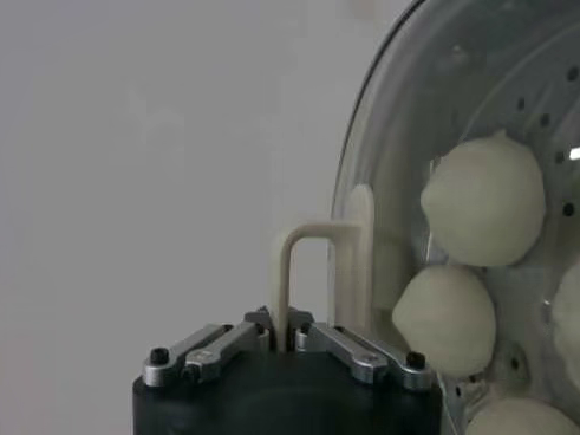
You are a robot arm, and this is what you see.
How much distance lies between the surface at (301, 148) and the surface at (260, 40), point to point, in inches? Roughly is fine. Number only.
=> 6
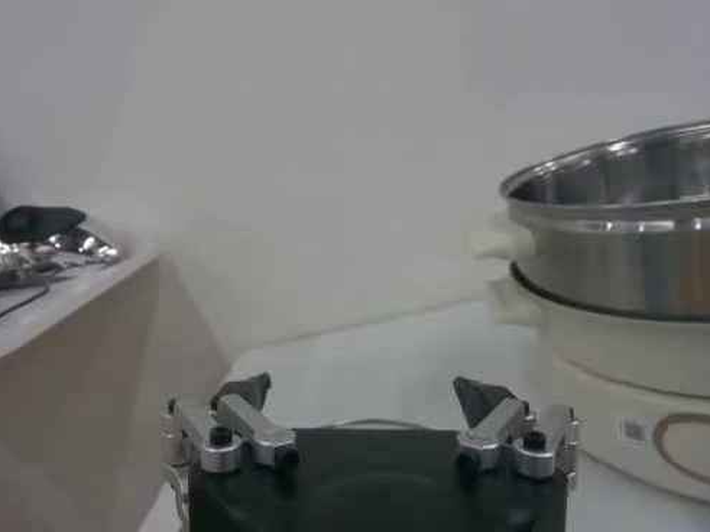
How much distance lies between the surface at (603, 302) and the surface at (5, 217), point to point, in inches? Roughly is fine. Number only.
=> 31
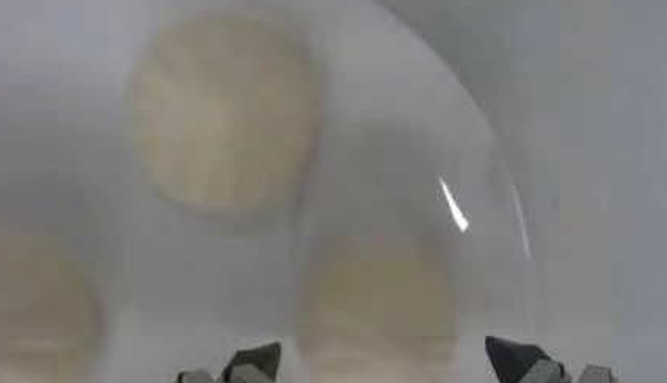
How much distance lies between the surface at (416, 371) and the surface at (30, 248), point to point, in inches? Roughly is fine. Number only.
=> 7
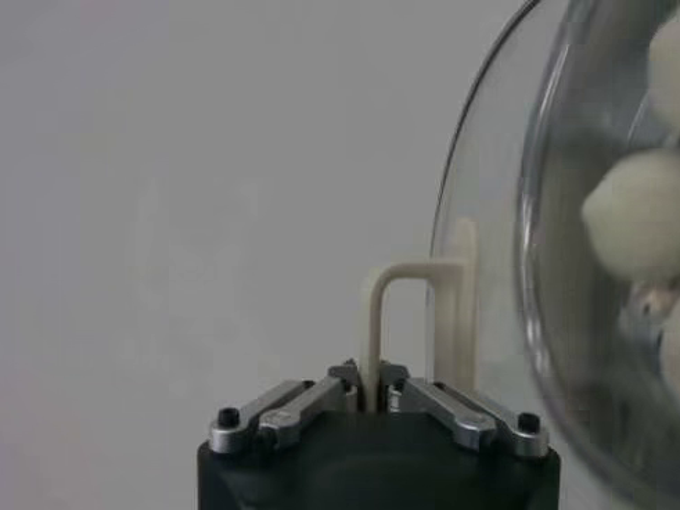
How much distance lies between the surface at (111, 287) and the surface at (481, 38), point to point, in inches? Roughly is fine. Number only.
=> 20
